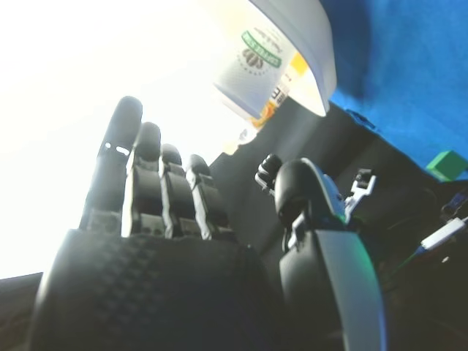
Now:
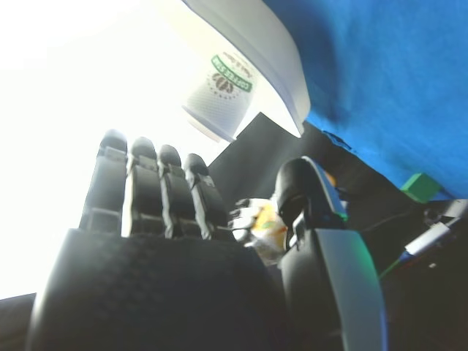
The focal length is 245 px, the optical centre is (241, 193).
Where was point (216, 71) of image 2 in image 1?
[246, 47]
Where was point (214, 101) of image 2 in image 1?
[244, 77]
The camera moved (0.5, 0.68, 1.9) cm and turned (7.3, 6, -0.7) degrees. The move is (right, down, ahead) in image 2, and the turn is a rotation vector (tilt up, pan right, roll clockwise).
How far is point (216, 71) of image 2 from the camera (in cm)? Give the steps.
In image 1: (246, 47)
Lens distortion: small
Corrected for the turn = (246, 47) rotated by (-7.3, -6, 0.7) degrees = (222, 86)
Disparity in y = 86 - 71 = 15 px
Pixels from centre = 86 - 193 = -107 px
Depth = (focal length × move down - pixels from centre × move ahead) / disparity = (245 × 0.68 - (-107) × 1.9) / 15 = (166.6 - (-203.3)) / 15 = 369.9 / 15 = 24.7 cm
